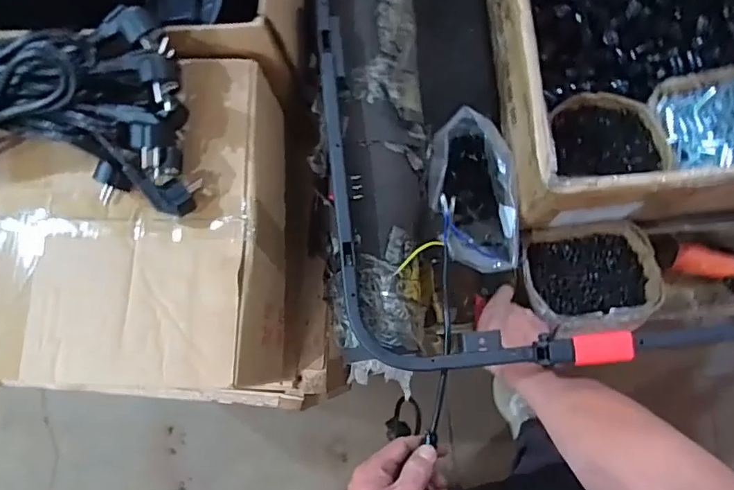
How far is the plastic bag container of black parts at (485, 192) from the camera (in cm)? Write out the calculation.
Opposite edges: (468, 106), (482, 275)
Actual size ~ 23.0 cm
Apparent size = sqrt((482 - 468)**2 + (275 - 106)**2) = 170 px
Focal length ~ 530 px
Depth = focal length * actual size / apparent size = 530 * 23.0 / 170 = 71.7 cm
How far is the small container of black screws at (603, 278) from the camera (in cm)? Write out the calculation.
Opposite edges: (522, 278), (663, 278)
Actual size ~ 19.3 cm
Apparent size = 663 - 522 = 141 px
Depth = focal length * actual size / apparent size = 530 * 19.3 / 141 = 72.5 cm
